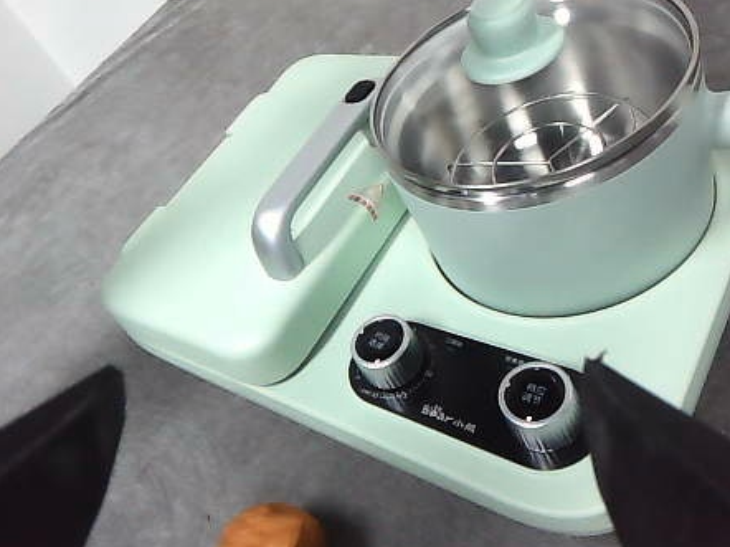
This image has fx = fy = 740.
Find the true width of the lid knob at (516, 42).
The estimated width of the lid knob at (516, 42) is 4.1 centimeters.
